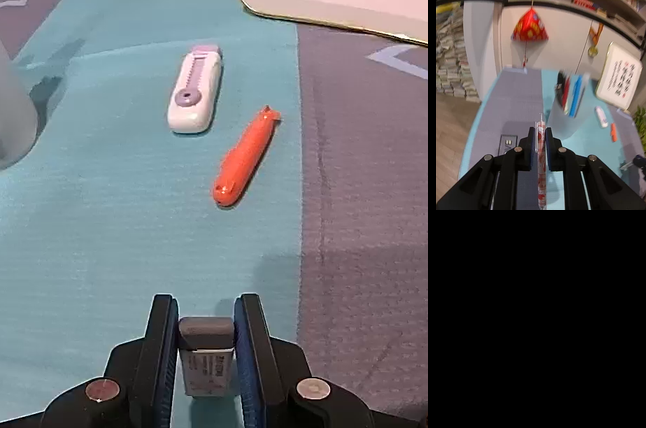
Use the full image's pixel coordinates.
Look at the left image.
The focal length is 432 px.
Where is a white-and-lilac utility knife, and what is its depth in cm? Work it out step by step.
Position in the image: (195, 90)
Edge pixels: (174, 86), (217, 94)
Size in the image = sqrt((217 - 174)^2 + (94 - 86)^2) = 44 px
Physical size ≈ 2.7 cm
Distance = focal length * physical size / size in the image = 432 * 2.7 / 44 = 26.5 cm
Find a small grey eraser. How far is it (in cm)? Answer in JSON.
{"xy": [206, 354], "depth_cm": 11.9}
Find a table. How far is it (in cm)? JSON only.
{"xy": [82, 249], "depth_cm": 21.4}
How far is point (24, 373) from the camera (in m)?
0.175
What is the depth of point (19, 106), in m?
0.261
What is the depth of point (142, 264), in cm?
20.3
